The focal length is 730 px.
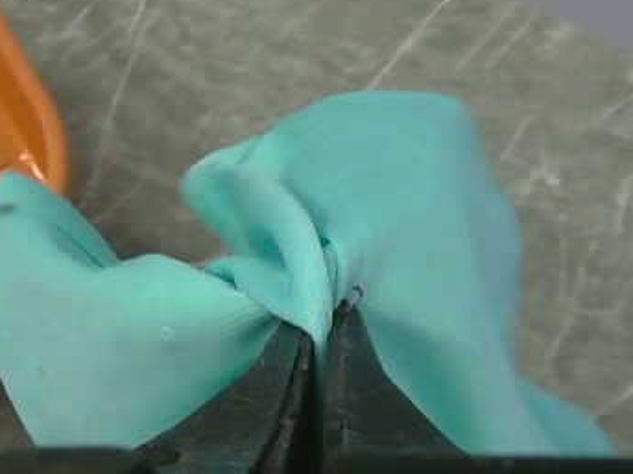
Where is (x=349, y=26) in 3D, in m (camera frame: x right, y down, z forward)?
(0.026, -0.165, 0.566)

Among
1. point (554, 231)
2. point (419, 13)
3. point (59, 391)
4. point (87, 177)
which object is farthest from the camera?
point (419, 13)

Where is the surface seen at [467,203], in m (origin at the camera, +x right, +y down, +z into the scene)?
(0.038, -0.008, 0.180)

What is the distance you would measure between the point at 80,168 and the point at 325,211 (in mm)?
378

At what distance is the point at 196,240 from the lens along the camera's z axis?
0.50 meters

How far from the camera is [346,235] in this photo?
6.40 inches

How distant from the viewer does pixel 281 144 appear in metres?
0.18

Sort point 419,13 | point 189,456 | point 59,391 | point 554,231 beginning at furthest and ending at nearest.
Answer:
point 419,13 > point 554,231 > point 59,391 > point 189,456

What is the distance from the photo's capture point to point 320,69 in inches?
21.71

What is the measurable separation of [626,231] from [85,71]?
41.9 cm

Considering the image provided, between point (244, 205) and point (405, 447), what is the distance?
0.338 feet

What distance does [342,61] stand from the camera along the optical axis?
556 mm

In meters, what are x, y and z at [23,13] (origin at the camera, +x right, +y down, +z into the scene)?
(-0.212, -0.162, 0.534)

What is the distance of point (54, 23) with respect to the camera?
535 millimetres

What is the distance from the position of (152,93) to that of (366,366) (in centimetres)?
45.5

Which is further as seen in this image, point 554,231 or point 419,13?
point 419,13

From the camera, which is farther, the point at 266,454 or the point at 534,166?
the point at 534,166

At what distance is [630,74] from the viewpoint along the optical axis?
1.929 ft

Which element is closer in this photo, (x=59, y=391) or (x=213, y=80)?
(x=59, y=391)

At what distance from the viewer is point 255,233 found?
6.73 inches

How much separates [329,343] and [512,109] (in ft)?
1.58

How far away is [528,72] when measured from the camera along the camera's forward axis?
0.57 metres
